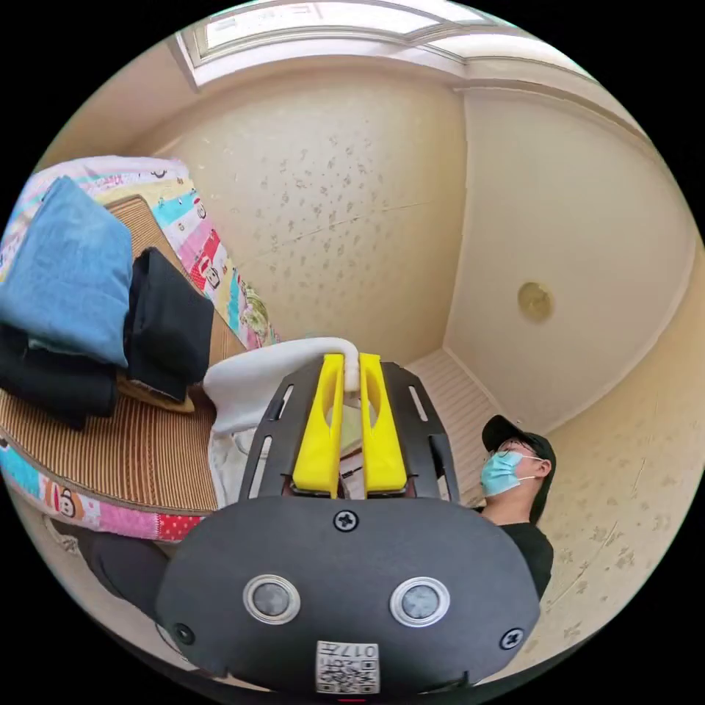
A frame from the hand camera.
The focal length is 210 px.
- How far does the surface at (426, 340) sit from the surface at (449, 366)? Tell me briefly.
- Around 2.5 feet.
- The surface at (474, 407) is how far from the camera? Tell me briefly.
- I'd say 10.1 feet.
- What distance separates the surface at (426, 340) from the camera? Tell me briefly.
- I'd say 10.8 feet.
- Can you measure the surface at (237, 278) to the surface at (324, 305)? Tell me briefly.
- About 2.9 feet.
